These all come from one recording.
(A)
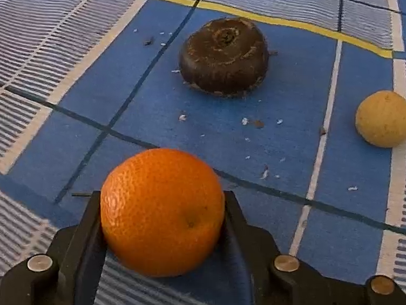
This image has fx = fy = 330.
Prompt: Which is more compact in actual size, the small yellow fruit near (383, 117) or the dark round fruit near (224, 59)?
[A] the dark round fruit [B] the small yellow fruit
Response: [B]

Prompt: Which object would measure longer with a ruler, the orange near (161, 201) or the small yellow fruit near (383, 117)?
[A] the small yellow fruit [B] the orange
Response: [B]

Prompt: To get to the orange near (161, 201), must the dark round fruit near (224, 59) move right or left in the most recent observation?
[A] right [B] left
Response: [B]

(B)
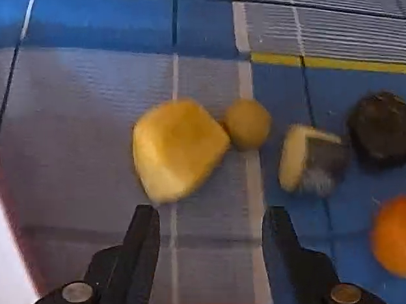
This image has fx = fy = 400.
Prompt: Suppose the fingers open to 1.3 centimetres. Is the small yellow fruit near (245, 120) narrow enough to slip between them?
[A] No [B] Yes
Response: [A]

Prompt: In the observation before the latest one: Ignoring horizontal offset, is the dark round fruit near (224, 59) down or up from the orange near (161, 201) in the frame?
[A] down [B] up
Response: [B]

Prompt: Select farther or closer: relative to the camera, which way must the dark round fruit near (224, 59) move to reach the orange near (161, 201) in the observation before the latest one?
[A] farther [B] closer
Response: [B]

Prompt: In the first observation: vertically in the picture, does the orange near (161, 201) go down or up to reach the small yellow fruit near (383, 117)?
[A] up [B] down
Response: [A]

